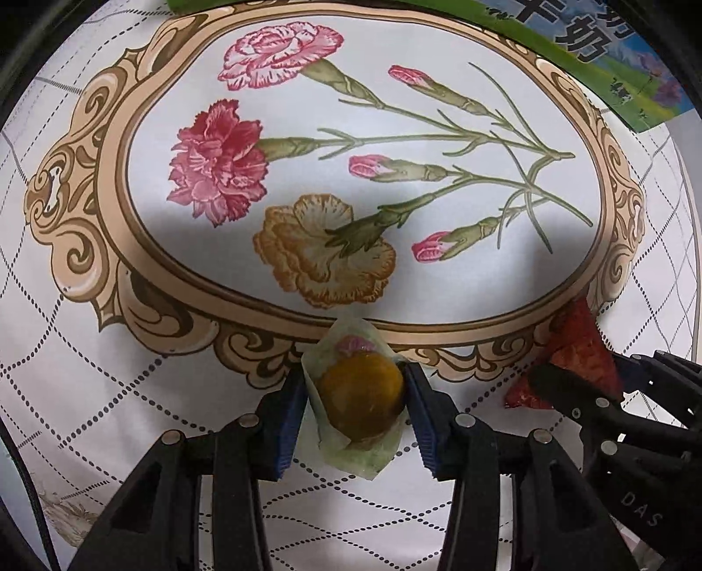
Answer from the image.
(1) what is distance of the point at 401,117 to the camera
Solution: 0.080 m.
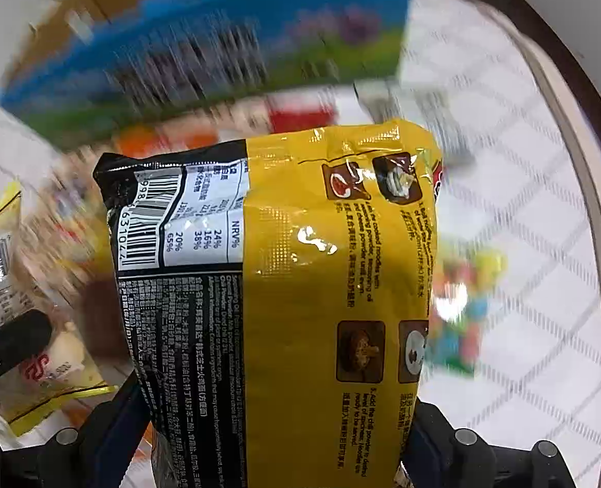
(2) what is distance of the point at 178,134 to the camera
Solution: 0.229 m.
